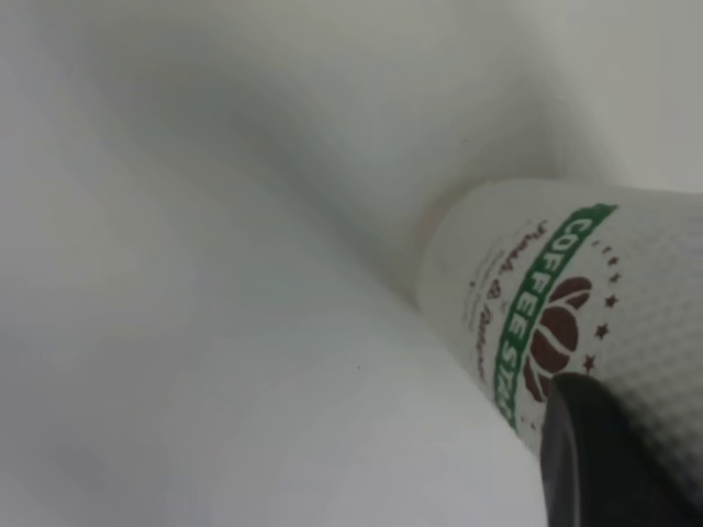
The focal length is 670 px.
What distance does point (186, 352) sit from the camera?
0.776 ft

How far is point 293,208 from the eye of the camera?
0.229 meters

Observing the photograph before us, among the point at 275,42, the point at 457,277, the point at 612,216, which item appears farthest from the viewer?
the point at 275,42

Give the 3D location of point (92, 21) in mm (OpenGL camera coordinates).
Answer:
(-81, 76, -206)

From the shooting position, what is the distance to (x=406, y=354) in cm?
24.8

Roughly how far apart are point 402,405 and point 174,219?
0.353 feet

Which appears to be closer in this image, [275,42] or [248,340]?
[275,42]

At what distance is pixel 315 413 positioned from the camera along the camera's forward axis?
24.9 centimetres

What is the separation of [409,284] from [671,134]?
107mm

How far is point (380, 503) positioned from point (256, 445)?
0.179ft

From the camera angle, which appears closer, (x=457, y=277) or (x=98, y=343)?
(x=457, y=277)

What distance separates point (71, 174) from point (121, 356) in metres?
0.064

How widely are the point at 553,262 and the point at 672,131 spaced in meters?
0.123

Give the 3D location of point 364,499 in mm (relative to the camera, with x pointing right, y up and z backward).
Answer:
(2, -88, -261)

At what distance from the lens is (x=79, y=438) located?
0.784 ft

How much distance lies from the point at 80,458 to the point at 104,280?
67mm

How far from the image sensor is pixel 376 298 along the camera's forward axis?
241mm

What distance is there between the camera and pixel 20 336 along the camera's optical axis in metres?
0.227

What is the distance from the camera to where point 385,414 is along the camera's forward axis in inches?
9.97

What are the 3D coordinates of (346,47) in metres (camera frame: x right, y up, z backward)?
(-0.004, 0.072, -0.218)

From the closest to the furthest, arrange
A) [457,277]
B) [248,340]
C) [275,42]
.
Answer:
[457,277] < [275,42] < [248,340]

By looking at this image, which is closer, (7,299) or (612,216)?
(612,216)

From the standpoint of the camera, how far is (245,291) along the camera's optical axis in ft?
0.768
